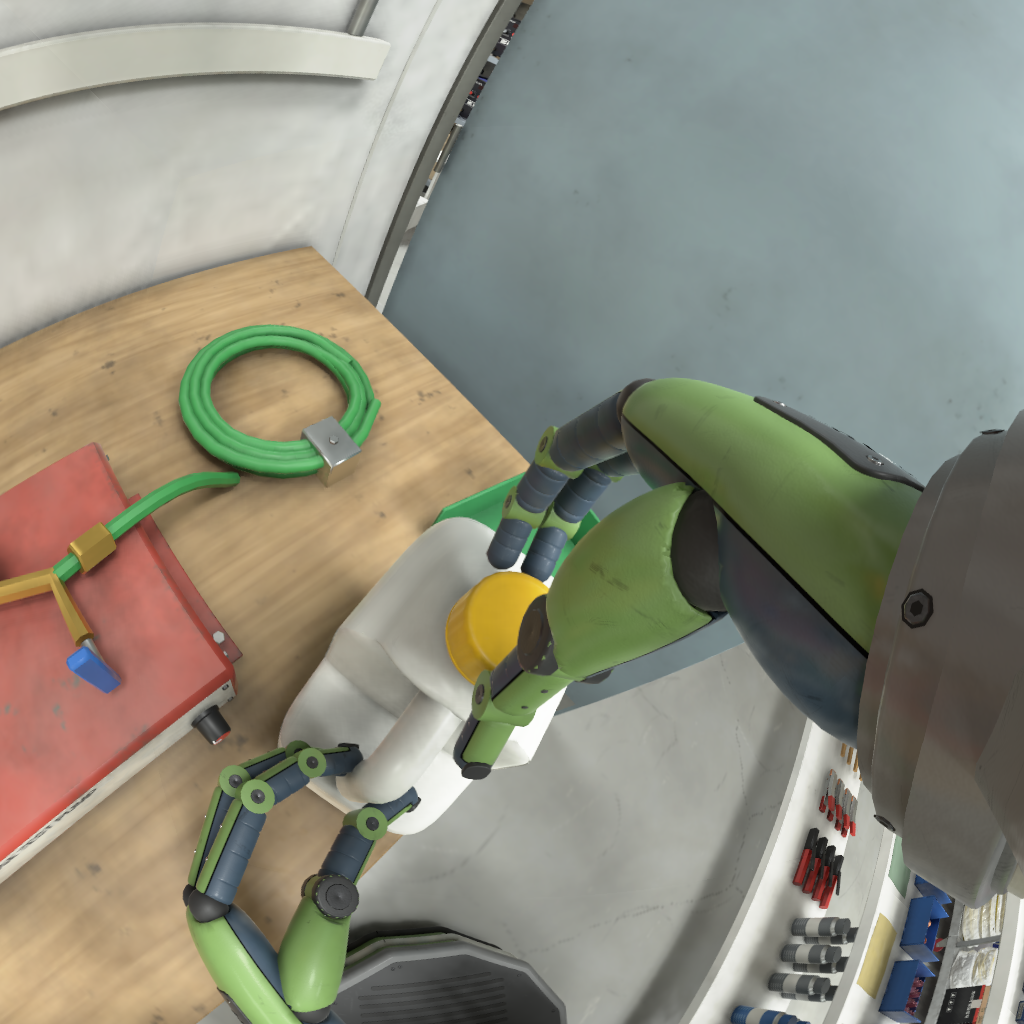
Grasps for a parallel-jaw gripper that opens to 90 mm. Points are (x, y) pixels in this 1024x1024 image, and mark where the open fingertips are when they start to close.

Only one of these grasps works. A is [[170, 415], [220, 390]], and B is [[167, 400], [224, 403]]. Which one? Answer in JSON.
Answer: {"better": "B", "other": "slips"}

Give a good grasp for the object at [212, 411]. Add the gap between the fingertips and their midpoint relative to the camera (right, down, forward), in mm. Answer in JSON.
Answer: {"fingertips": [[336, 410], [384, 417]], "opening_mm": 58, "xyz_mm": [-175, -114, 544]}

